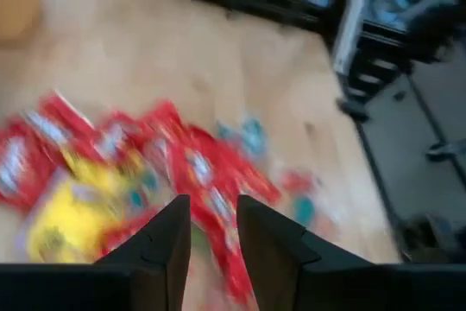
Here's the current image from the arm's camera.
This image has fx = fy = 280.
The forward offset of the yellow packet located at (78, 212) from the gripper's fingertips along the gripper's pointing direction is 127 millimetres.
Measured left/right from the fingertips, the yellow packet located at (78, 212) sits 115 millimetres to the left.
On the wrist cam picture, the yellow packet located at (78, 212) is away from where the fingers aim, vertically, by 79 millimetres down.
